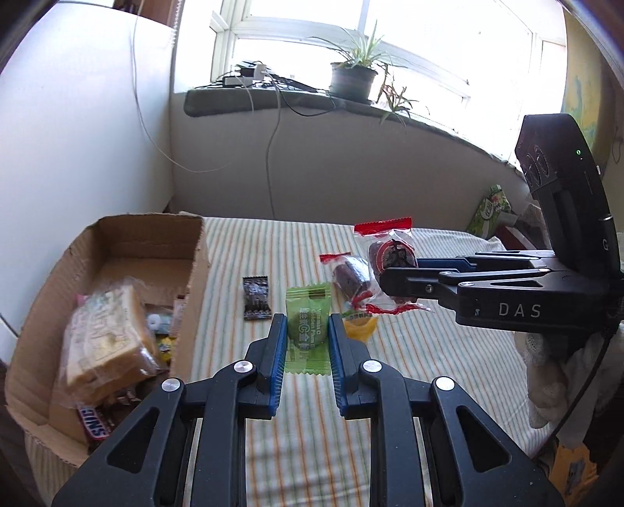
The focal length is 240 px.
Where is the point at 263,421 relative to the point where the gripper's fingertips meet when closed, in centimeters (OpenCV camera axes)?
(-3.4, 9.3, 2.5)

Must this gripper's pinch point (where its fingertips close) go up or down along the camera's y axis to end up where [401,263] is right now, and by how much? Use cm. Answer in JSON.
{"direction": "up", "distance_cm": 3.2}

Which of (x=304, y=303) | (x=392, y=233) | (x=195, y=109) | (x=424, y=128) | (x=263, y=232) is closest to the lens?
(x=304, y=303)

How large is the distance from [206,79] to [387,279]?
128.0cm

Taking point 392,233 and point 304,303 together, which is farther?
point 392,233

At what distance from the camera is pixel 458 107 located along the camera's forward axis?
122.2cm

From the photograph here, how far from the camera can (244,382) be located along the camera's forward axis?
71 mm

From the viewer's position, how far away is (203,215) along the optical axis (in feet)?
2.326

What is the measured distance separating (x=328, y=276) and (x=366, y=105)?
540 millimetres

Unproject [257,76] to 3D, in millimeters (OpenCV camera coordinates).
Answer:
(-140, -514, 522)

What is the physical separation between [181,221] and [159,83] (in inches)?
18.17

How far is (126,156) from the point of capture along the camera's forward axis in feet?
1.117

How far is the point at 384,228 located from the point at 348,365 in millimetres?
127

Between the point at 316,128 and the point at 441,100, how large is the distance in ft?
4.341

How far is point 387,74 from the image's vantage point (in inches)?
18.36

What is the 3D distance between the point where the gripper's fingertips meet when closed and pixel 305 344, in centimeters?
2.6

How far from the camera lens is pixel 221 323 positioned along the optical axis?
22.1cm

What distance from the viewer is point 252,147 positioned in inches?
23.45

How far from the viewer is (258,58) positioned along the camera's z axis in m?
0.948

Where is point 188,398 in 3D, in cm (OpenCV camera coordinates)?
(-4.0, 4.6, 6.3)

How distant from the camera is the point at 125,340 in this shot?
0.395ft

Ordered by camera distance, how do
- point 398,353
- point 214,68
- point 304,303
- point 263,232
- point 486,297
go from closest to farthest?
point 486,297, point 304,303, point 398,353, point 263,232, point 214,68

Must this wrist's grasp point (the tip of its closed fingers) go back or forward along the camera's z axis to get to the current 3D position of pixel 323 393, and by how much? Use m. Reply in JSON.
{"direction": "forward", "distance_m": 0.052}

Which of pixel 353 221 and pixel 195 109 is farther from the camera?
pixel 353 221

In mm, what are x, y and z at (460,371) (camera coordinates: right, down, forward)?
(172, 126, 207)

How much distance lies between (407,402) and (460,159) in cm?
91.7
